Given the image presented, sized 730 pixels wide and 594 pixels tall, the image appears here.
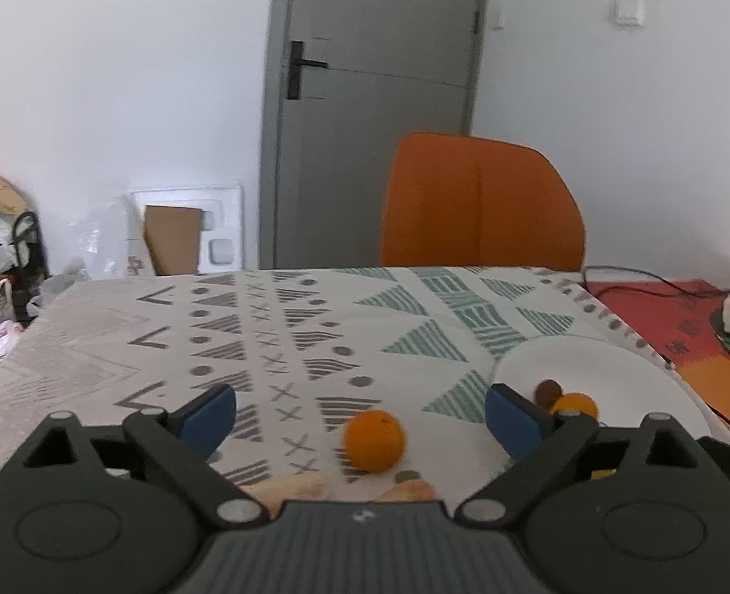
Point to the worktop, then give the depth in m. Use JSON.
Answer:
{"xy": [310, 341], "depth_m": 0.385}

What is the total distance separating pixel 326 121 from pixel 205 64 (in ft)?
1.776

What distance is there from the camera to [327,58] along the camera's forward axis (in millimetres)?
1435

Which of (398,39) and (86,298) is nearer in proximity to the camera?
(86,298)

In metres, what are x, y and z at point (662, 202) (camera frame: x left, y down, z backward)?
(-0.756, -0.235, -0.843)

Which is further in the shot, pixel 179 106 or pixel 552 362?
pixel 179 106

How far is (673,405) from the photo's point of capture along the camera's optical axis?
295 mm

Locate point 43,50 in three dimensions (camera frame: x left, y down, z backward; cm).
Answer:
(128.5, -97.5, -106.4)

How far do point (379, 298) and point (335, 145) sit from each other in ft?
4.272

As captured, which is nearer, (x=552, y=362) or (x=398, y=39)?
(x=552, y=362)

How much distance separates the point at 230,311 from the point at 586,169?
113.7 centimetres

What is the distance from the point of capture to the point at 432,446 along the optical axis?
0.287m

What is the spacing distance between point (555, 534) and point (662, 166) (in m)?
1.117

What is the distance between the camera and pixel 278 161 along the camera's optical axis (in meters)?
1.583

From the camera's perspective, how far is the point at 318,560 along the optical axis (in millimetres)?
49

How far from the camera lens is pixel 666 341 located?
18.28 inches

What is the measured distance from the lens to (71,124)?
1.260 meters

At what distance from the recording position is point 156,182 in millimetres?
1489
